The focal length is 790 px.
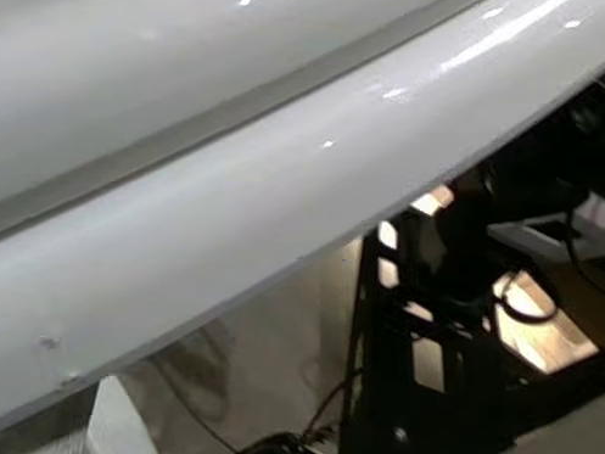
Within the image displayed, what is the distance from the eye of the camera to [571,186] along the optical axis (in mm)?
581

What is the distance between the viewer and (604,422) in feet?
1.29

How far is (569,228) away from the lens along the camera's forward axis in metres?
0.59

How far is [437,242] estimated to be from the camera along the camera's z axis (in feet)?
2.15

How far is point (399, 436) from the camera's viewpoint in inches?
23.30

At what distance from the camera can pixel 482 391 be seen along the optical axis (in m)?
0.65

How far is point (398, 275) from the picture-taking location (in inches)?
26.19

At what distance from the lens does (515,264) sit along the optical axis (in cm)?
63.1

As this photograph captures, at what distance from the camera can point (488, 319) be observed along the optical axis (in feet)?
2.23
